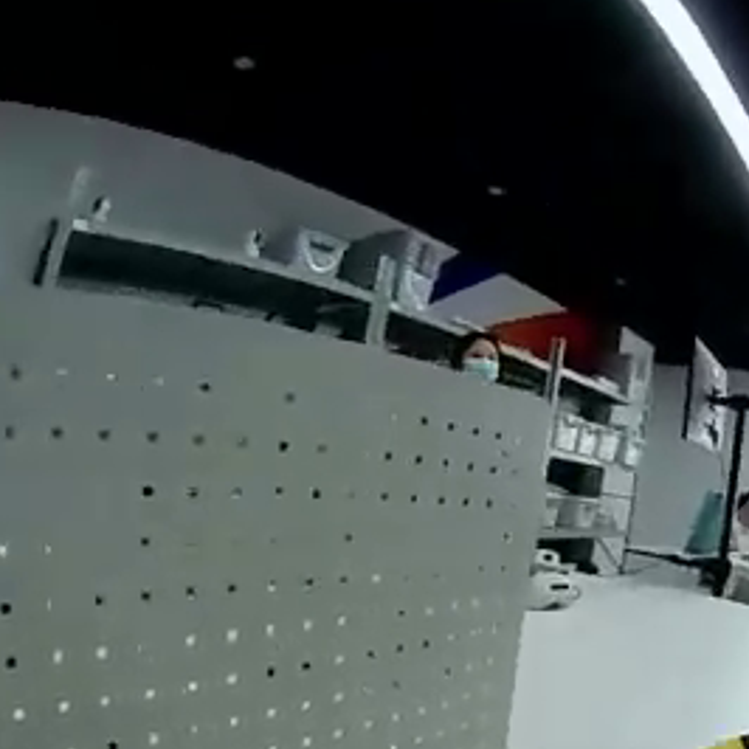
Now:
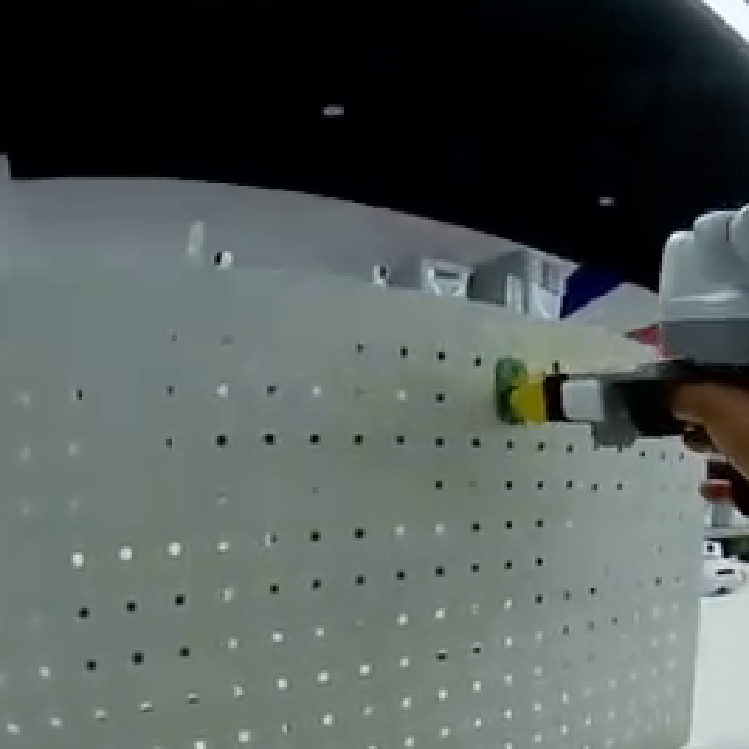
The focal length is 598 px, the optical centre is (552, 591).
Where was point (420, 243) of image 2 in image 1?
[300, 209]
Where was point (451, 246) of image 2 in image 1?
[332, 217]
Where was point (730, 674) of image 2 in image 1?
[552, 707]
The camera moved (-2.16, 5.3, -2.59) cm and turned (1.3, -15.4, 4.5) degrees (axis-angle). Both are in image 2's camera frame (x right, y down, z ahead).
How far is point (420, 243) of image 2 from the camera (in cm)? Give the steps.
Same point in image 1: (300, 209)
Lens distortion: too large to triangulate
Depth by eye ≈ 278.5 cm
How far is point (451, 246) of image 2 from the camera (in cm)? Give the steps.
Same point in image 1: (332, 217)
Lens distortion: too large to triangulate
Depth by eye ≈ 292.1 cm
